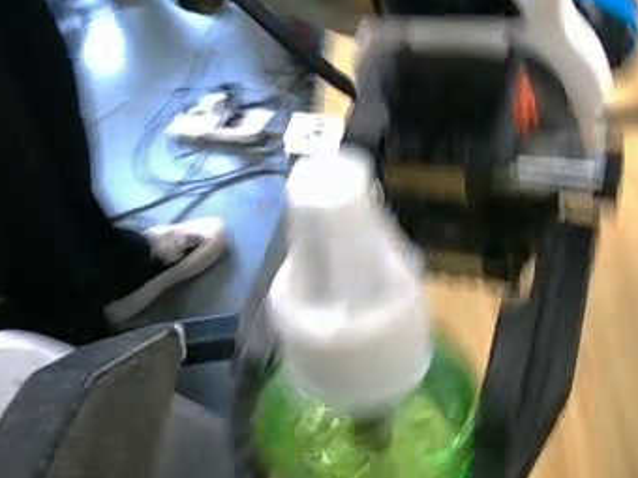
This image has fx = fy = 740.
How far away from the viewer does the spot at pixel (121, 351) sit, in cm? About 9 cm.
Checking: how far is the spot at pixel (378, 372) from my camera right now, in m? About 0.12 m.
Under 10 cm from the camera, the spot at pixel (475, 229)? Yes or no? No.
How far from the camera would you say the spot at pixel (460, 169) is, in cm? About 15 cm.
